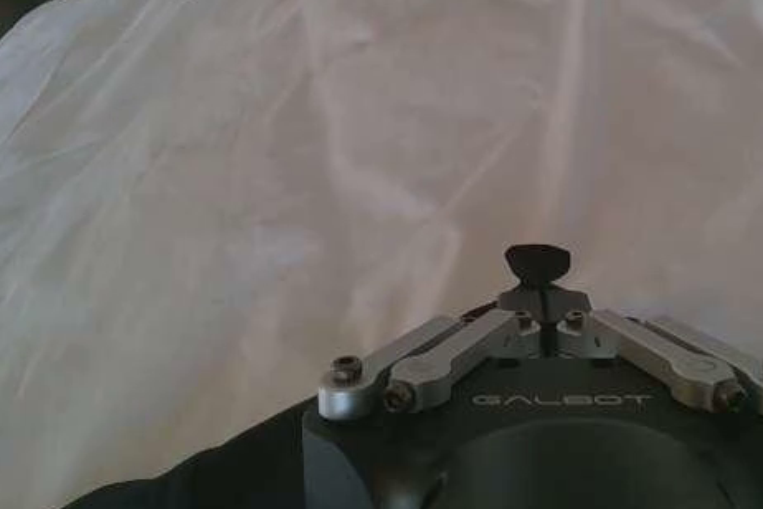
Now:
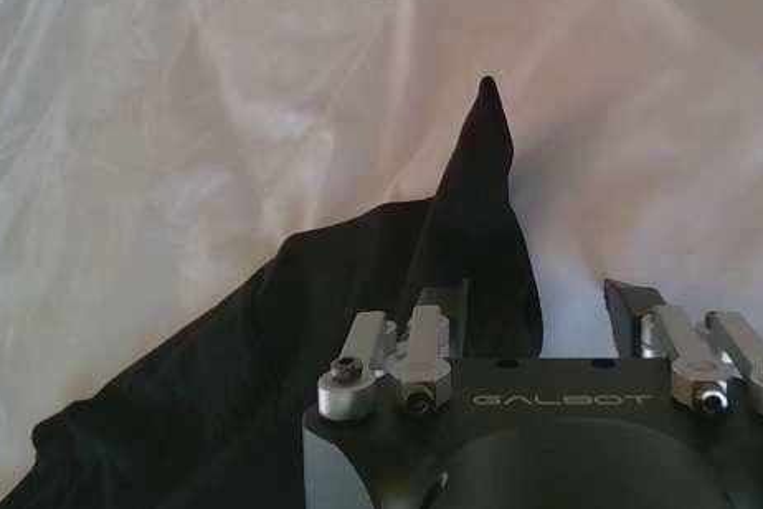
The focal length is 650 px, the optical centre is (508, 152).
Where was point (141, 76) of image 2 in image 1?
[241, 110]
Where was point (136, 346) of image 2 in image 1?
[171, 425]
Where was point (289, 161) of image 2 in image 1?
[398, 248]
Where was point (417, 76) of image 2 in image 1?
[571, 189]
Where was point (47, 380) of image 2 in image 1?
[57, 437]
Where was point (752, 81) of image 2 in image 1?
out of view
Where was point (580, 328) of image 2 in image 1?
out of view
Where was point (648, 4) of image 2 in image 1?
out of view
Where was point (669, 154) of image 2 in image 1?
out of view
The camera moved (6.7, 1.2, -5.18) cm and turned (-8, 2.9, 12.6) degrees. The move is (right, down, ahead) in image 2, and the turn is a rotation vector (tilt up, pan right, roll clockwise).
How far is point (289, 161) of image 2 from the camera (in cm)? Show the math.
Same point in image 1: (398, 248)
Lens distortion: small
Without the rotation = (398, 248) rotated by (8, -2.9, -12.6) degrees = (379, 183)
Shift in x = 379 - 289 = 90 px
Pixels from centre = 379 - 508 = -129 px
Depth = (focal length * move right - pixels from centre * move ahead) / shift = (650 * 6.7 - (-129) * (-5.18)) / 90 = (4355 - 668.22) / 90 = 3686.78 / 90 = 41.0 cm
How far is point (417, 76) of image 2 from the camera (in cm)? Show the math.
Same point in image 1: (571, 189)
Lens distortion: small
Without the rotation = (571, 189) rotated by (8, -2.9, -12.6) degrees = (535, 88)
Shift in x = 535 - 417 = 118 px
Pixels from centre = 535 - 508 = 27 px
Depth = (focal length * move right - pixels from centre * move ahead) / shift = (650 * 6.7 - 27 * (-5.18)) / 118 = (4355 - (-139.86)) / 118 = 4494.86 / 118 = 38.1 cm
